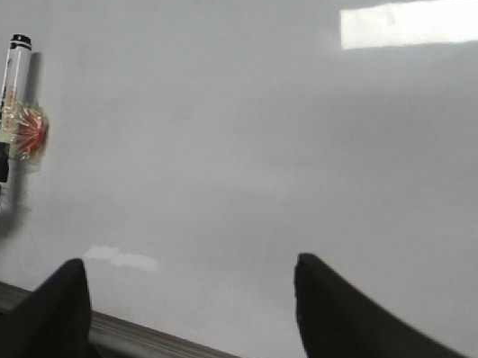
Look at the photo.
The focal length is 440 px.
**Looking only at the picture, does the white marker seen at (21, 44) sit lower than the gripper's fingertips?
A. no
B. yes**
A

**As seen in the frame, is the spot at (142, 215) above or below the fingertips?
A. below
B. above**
B

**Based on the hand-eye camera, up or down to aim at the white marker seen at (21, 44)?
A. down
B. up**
B

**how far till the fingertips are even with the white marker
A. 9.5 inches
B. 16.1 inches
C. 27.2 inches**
A

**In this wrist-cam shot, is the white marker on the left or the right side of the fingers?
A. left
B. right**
A

